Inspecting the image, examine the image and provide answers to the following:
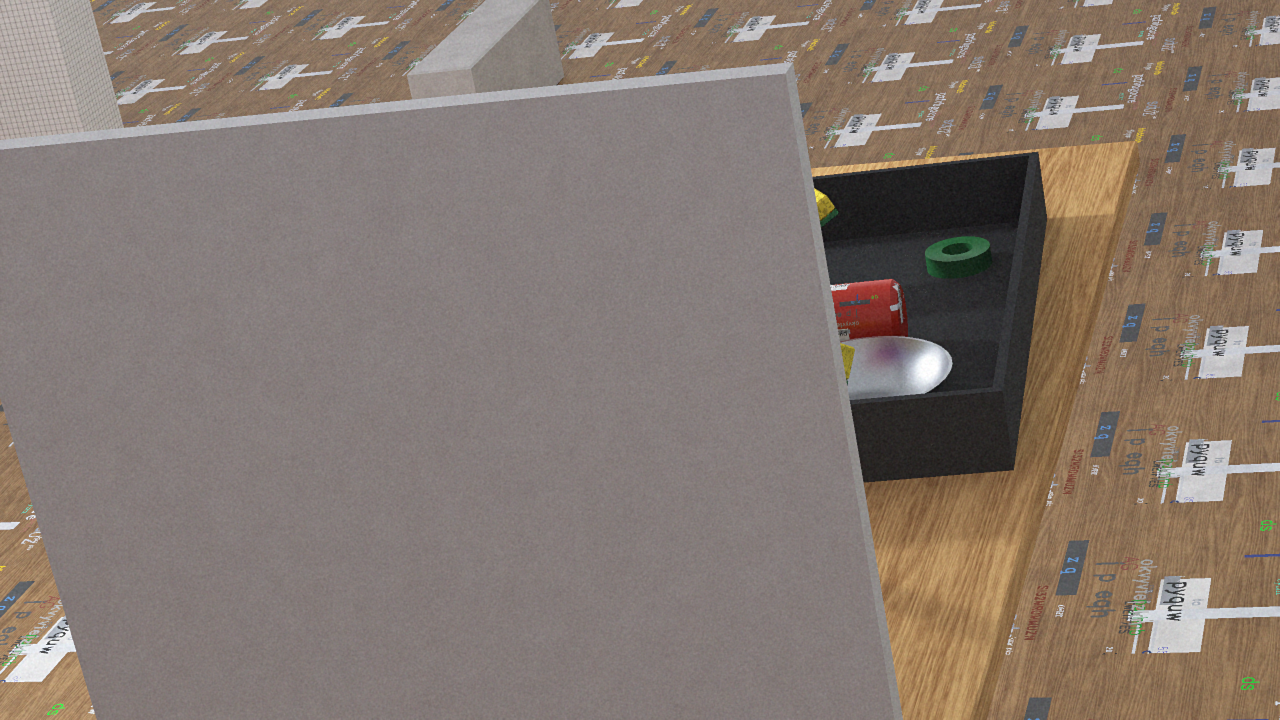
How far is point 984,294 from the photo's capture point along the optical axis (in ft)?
8.626

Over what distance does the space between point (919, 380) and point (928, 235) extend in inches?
16.03

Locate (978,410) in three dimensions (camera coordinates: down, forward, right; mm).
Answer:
(43, 2246, 287)

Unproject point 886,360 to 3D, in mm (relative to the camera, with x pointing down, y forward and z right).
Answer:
(0, 2468, 229)

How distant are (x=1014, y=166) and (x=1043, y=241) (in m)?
0.094

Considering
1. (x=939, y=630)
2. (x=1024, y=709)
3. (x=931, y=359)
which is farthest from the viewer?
(x=1024, y=709)

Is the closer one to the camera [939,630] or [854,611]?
[854,611]

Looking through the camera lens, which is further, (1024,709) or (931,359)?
(1024,709)

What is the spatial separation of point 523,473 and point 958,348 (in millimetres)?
971

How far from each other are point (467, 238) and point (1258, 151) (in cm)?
342.5

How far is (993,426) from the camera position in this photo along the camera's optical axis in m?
2.250

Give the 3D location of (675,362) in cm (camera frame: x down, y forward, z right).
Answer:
(0.1, 156.5, 2.1)

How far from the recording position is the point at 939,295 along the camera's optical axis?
8.689 ft

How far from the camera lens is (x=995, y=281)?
104.54 inches

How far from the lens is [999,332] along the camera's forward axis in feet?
8.315

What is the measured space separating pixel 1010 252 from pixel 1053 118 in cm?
247.3

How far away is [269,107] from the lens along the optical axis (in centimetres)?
624.4

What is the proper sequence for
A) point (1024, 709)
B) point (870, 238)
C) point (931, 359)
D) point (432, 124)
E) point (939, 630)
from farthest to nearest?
point (1024, 709) > point (870, 238) > point (931, 359) > point (939, 630) > point (432, 124)

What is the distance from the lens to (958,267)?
2.677m

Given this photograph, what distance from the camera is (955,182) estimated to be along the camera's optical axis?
2.793 m

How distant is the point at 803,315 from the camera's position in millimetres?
1530

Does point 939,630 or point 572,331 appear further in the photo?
point 939,630

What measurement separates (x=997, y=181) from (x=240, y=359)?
51.65 inches
